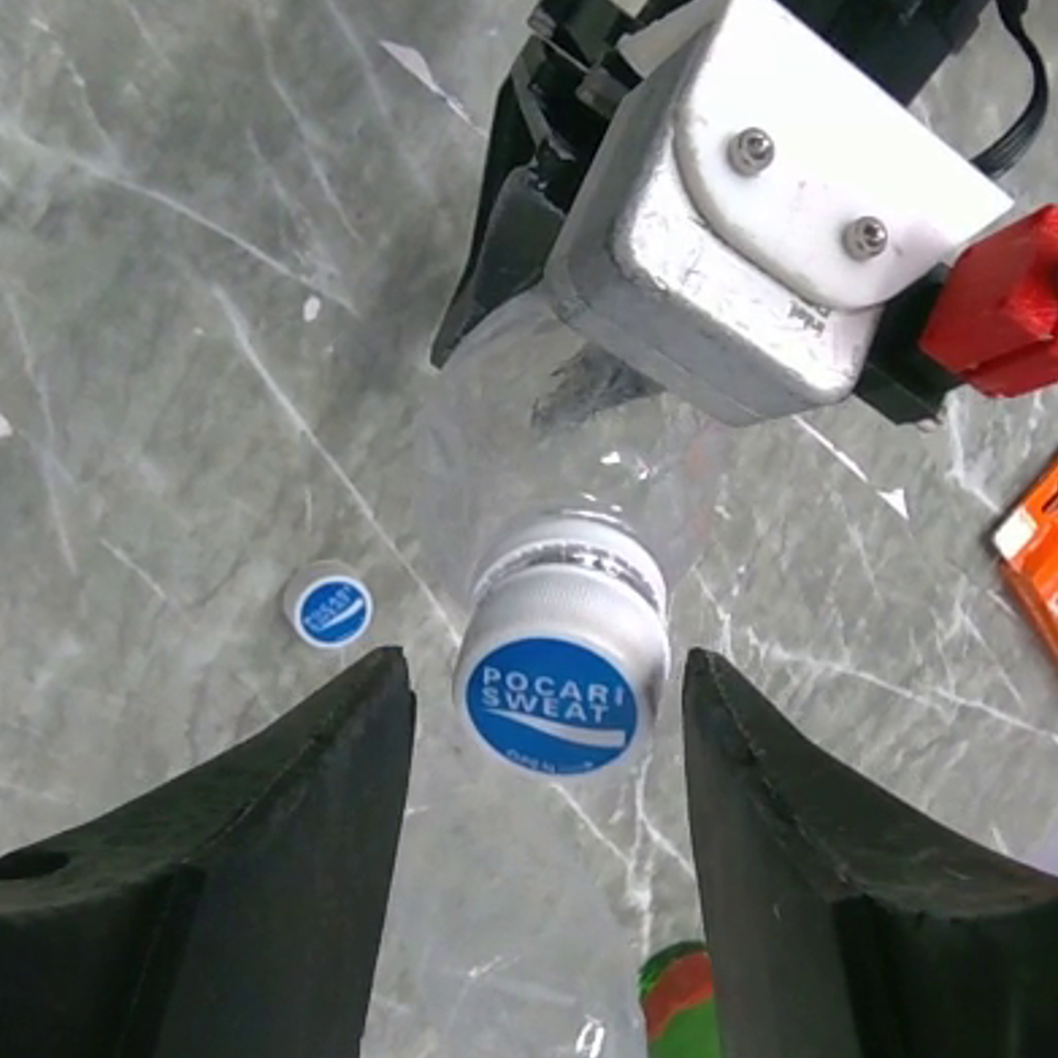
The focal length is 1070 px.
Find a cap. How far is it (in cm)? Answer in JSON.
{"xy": [328, 602], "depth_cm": 38.9}
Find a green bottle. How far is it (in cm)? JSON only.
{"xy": [677, 989], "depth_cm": 52.8}
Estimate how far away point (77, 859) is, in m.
0.076
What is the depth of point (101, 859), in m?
0.076
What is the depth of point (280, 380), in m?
0.368
